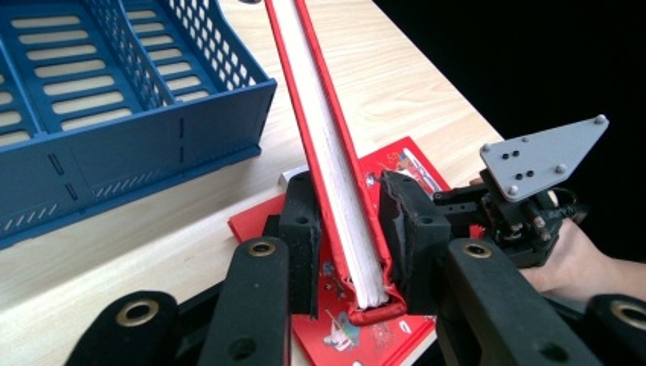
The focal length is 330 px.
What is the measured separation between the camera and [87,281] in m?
0.245

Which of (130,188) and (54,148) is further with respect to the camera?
(130,188)

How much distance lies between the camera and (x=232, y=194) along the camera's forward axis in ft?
1.050

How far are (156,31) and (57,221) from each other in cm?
25.2

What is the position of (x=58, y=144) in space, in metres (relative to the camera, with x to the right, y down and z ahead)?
(-0.160, -0.024, 0.199)

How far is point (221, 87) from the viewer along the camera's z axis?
1.198 feet

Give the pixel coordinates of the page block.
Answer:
(328, 138)

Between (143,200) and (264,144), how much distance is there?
132mm

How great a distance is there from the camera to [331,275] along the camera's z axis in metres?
0.283

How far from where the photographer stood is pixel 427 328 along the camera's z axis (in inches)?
11.54

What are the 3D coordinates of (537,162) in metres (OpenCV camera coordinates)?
(0.148, -0.014, 0.226)

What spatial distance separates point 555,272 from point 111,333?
289 millimetres

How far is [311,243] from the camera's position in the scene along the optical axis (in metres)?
0.080

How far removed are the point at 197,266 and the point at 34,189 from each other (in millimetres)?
123

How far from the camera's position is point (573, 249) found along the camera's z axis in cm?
24.9

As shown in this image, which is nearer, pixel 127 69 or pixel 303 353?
pixel 303 353

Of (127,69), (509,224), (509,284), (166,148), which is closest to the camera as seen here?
(509,284)

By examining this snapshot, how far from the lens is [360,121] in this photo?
17.12 inches
